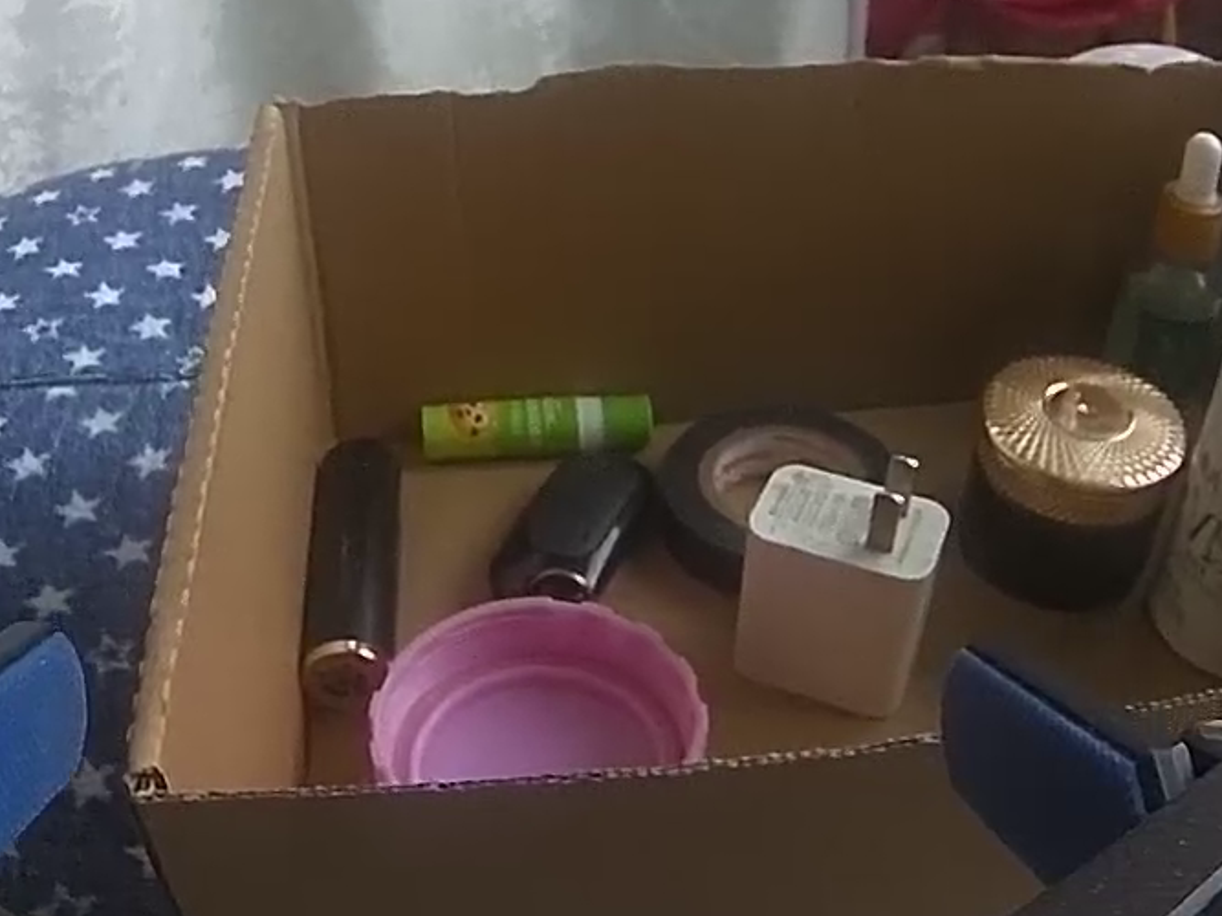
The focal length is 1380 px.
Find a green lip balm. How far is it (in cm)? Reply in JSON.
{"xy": [493, 425], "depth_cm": 37.7}
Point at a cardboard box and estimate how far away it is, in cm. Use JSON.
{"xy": [860, 244], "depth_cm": 36.9}
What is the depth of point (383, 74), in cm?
102.0
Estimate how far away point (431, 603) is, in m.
0.335
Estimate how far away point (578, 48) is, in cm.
116.3
